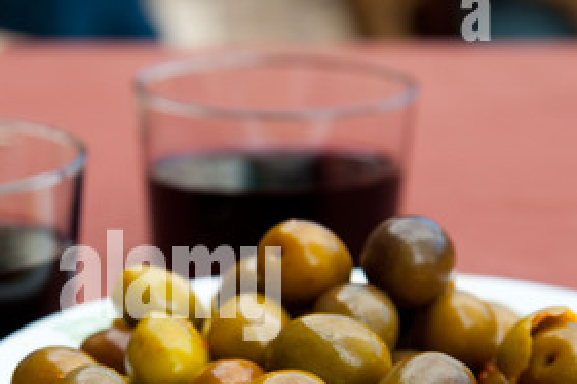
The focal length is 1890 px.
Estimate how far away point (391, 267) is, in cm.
44.0
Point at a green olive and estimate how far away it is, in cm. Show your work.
Position in the image: (333, 356)
Edges: (278, 335), (385, 374)
Span in pixels = √((385 - 278)² + (374 - 335)²) = 114 px
True span ≈ 2.5 cm
Depth = focal length × true span / span in pixels = 1890 × 2.5 / 114 = 41.4 cm
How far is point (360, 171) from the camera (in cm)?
55.7
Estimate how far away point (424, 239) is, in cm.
43.8
